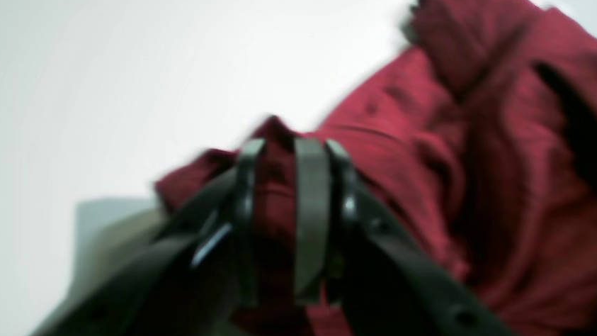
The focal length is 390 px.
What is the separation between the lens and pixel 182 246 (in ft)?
0.251

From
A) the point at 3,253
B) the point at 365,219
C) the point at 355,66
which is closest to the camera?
the point at 365,219

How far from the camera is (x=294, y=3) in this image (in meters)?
0.208

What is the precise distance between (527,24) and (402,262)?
0.147 meters

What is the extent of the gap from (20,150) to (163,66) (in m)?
0.071

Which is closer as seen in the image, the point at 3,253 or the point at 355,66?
the point at 3,253

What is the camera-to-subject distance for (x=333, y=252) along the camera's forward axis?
3.63 inches

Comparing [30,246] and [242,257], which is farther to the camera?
[30,246]

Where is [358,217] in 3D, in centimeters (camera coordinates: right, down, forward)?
(1.4, 1.2, 8.9)

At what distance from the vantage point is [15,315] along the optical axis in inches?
5.40

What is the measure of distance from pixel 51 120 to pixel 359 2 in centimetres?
16.3

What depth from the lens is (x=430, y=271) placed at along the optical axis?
7.0cm

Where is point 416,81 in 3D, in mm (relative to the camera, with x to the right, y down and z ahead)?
(57, -41, 190)

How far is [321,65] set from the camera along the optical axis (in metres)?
0.196

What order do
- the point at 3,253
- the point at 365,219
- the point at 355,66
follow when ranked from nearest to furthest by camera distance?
the point at 365,219 < the point at 3,253 < the point at 355,66

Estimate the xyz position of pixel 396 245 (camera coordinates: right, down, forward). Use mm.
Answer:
(20, 16, 79)

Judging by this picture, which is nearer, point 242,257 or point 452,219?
point 242,257

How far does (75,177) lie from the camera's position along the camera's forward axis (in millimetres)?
159

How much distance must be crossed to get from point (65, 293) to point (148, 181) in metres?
0.053

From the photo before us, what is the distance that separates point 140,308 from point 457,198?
121 mm

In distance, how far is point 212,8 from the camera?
200mm

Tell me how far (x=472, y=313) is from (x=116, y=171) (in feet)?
0.485

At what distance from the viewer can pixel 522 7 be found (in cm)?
17.8
